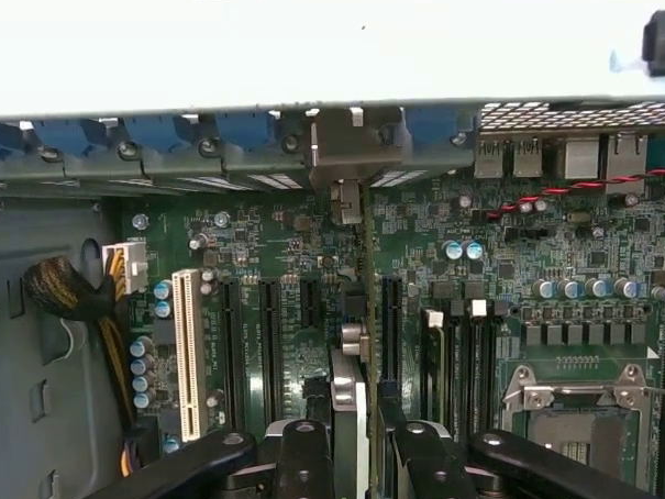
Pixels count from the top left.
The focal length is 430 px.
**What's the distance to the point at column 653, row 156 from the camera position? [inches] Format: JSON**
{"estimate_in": 8.1}

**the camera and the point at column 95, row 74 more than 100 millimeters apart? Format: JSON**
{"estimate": false}

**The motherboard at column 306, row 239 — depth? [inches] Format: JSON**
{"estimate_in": 8.5}

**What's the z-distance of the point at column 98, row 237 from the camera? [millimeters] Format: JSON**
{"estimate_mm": 206}

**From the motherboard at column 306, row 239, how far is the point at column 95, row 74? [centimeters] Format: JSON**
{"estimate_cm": 15.5}

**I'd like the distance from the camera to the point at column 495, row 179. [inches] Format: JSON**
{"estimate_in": 8.4}

